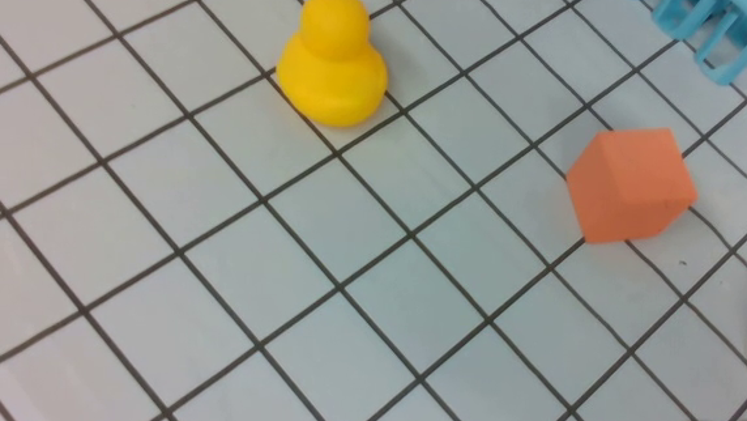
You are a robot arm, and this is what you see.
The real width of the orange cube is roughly 5.0 centimeters.
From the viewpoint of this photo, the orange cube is 33.1 centimeters away.
